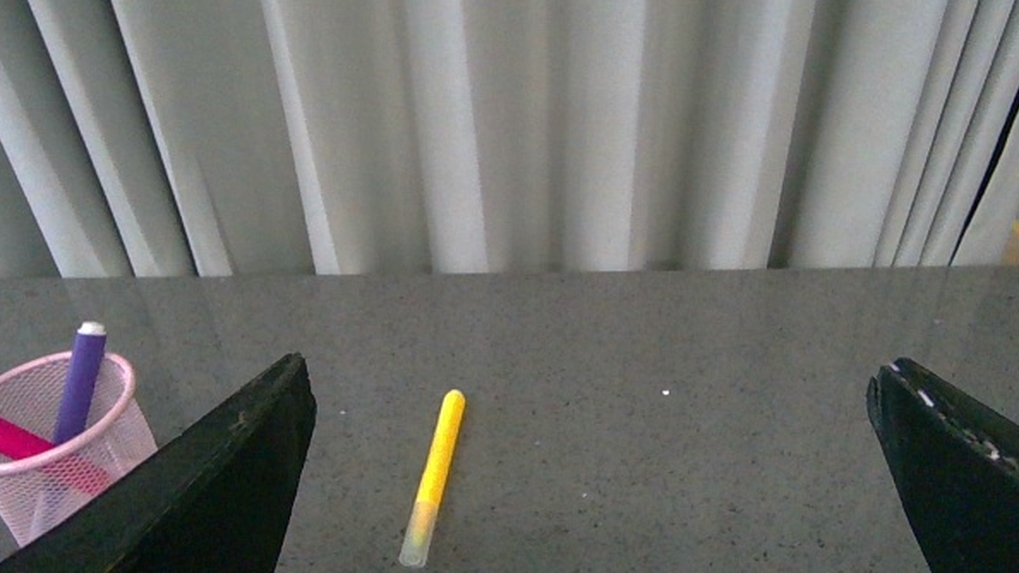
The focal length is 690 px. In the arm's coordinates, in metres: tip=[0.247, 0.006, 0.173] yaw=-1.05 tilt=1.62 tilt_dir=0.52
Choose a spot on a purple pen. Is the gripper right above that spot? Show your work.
Purple pen: pixel (79, 383)
Where the gripper would land: below the picture
Offset right in the picture ≈ -0.276 m
Offset up in the picture ≈ 0.232 m
Picture right, in the arm's axes = (cos(yaw), sin(yaw)) = (cos(-1.05), sin(-1.05)) = (0.498, -0.867)
Picture up, in the arm's axes = (-sin(yaw), cos(yaw)) = (0.867, 0.498)
Move = offset right × picture right + offset up × picture up = -0.276 × (0.498, -0.867) + 0.232 × (0.867, 0.498) = (0.064, 0.355) m
Goal = tip + move = (0.247, 0.006) + (0.064, 0.355) = (0.311, 0.361) m
Distance to move = √(0.064² + 0.355²) = 0.361 m
Lined up (within 0.02 m)? 0.361 ≥ 0.02, so no
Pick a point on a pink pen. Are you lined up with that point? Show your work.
Pink pen: pixel (7, 434)
Where the gripper would land: below the picture
Offset right in the picture ≈ -0.291 m
Offset up in the picture ≈ 0.191 m
Picture right, in the arm's axes = (cos(yaw), sin(yaw)) = (cos(-1.05), sin(-1.05)) = (0.498, -0.867)
Picture up, in the arm's axes = (-sin(yaw), cos(yaw)) = (0.867, 0.498)
Move = offset right × picture right + offset up × picture up = -0.291 × (0.498, -0.867) + 0.191 × (0.867, 0.498) = (0.021, 0.347) m
Goal = tip + move = (0.247, 0.006) + (0.021, 0.347) = (0.268, 0.353) m
Distance to move = √(0.021² + 0.347²) = 0.348 m
Lined up (within 0.02 m)? 0.348 ≥ 0.02, so no
